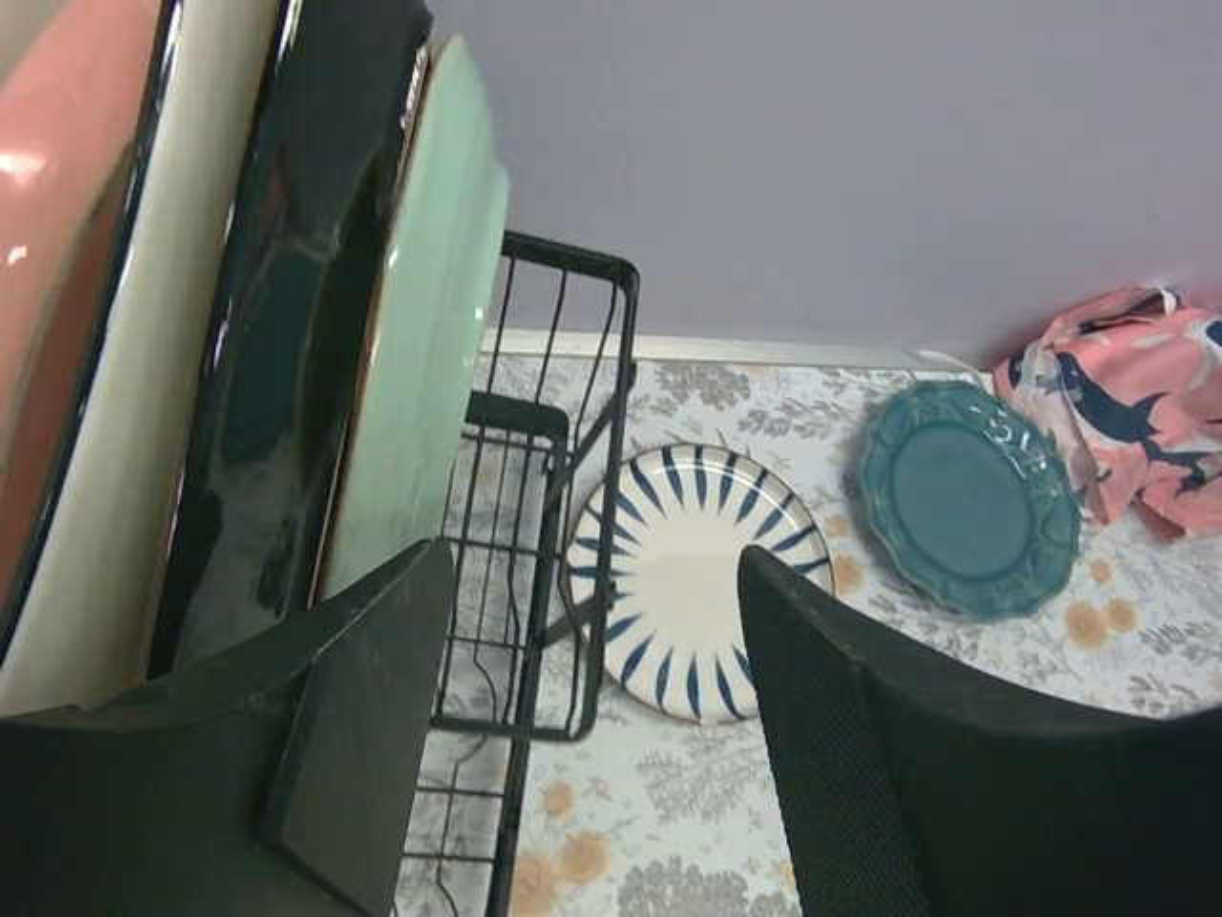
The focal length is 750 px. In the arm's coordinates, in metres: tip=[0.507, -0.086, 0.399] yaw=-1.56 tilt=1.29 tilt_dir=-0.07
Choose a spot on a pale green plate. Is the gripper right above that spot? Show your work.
Pale green plate: at (440, 268)
Going straight down, the gripper lands at: (447, 711)
Error right in the picture ≈ -0.034 m
Error up in the picture ≈ 0.064 m
Picture right, in the arm's axes = (cos(yaw), sin(yaw)) = (cos(-1.56), sin(-1.56)) = (0.011, -1.000)
Picture up, in the arm's axes = (-sin(yaw), cos(yaw)) = (1.000, 0.011)
Move = error right × picture right + error up × picture up = -0.034 × (0.011, -1.000) + 0.064 × (1.000, 0.011) = (0.064, 0.035) m
Goal = tip + move = (0.507, -0.086) + (0.064, 0.035) = (0.571, -0.051) m
Length of the move = √(0.064² + 0.035²) = 0.073 m
Lined up (within 0.02 m)? 0.073 ≥ 0.02, so no
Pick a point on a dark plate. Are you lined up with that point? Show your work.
Dark plate: at (319, 170)
Going straight down, the gripper lands at: (447, 711)
Error right in the picture ≈ -0.057 m
Error up in the picture ≈ 0.059 m
Picture right, in the arm's axes = (cos(yaw), sin(yaw)) = (cos(-1.56), sin(-1.56)) = (0.011, -1.000)
Picture up, in the arm's axes = (-sin(yaw), cos(yaw)) = (1.000, 0.011)
Move = error right × picture right + error up × picture up = -0.057 × (0.011, -1.000) + 0.059 × (1.000, 0.011) = (0.058, 0.058) m
Goal = tip + move = (0.507, -0.086) + (0.058, 0.058) = (0.565, -0.028) m
Length of the move = √(0.058² + 0.058²) = 0.082 m
Lined up (within 0.02 m)? 0.082 ≥ 0.02, so no
